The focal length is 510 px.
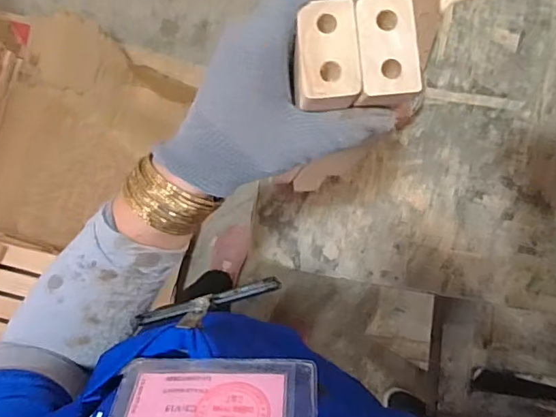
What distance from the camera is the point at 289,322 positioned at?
4.557 feet

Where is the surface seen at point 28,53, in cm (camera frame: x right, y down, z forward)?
(-67.8, -42.1, 133.4)

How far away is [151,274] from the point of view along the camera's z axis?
33.4cm

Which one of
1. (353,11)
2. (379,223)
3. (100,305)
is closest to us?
(353,11)

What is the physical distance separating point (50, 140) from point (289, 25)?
4.034 feet

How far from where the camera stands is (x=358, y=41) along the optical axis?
0.249 meters

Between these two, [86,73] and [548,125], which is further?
[86,73]

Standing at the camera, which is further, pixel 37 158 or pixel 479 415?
pixel 37 158

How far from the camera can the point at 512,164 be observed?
63.1cm

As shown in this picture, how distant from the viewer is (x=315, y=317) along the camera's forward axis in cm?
139.4

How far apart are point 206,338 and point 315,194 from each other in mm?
359

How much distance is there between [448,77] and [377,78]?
436 millimetres

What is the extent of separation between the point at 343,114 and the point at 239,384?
0.486 feet

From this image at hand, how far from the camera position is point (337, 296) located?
4.571ft

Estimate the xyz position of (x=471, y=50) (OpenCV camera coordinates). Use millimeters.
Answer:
(235, -193, 647)

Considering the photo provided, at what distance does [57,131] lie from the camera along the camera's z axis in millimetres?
1310

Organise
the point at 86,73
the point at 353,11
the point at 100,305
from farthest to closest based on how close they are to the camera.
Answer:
the point at 86,73
the point at 100,305
the point at 353,11

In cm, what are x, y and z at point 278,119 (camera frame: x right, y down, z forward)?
(0.0, -4.6, 26.2)

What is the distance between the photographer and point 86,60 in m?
1.292

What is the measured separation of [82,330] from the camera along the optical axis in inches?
13.35

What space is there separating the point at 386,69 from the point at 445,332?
1.571ft

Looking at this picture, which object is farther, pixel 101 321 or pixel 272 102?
pixel 101 321

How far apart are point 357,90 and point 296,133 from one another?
3.8 cm
